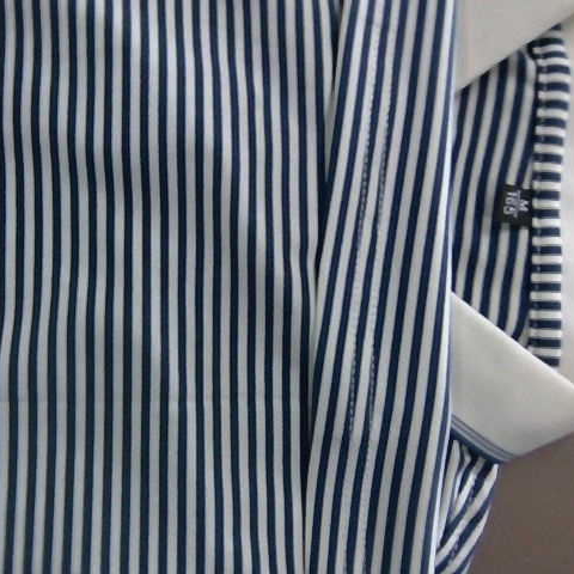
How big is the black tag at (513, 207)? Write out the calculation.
Actual size ≈ 1.4 cm
Edges: (511, 224), (518, 186)
Size in the image = √((518 - 511)² + (224 - 186)²) = 39 px
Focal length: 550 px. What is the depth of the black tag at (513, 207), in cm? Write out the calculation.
Distance from the camera = focal length × actual size / size in the image = 550 × 1.4 / 39 = 19.7 cm
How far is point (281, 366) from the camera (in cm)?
19.3
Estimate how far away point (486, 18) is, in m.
0.199
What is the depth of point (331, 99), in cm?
19.6
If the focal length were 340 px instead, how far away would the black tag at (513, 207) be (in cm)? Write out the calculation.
Distance from the camera = focal length × actual size / size in the image = 340 × 1.4 / 39 = 12.2 cm
